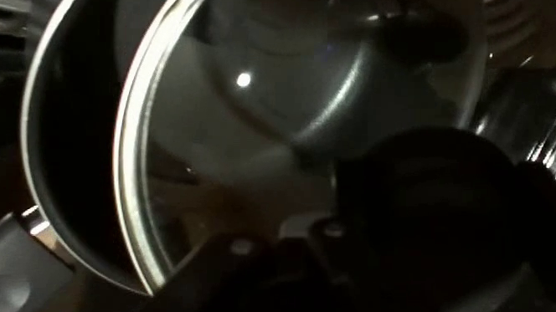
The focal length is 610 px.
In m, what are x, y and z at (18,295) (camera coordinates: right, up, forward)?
(-0.102, -0.056, 0.256)

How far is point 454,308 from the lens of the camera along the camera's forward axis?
0.141 meters

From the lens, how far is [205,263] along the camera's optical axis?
0.379 feet

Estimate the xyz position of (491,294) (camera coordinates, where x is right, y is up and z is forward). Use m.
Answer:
(0.051, -0.033, 0.144)

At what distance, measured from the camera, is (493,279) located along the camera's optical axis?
5.70 inches

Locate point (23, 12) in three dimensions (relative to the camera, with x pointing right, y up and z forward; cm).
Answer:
(-11.0, 6.2, 27.6)

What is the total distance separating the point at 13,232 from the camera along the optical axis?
25.0 cm

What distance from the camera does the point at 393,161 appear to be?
159 mm

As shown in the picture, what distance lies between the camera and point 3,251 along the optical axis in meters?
0.248

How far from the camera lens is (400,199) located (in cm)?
15.1

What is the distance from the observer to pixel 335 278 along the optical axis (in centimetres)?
10.5

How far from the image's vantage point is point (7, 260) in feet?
0.819
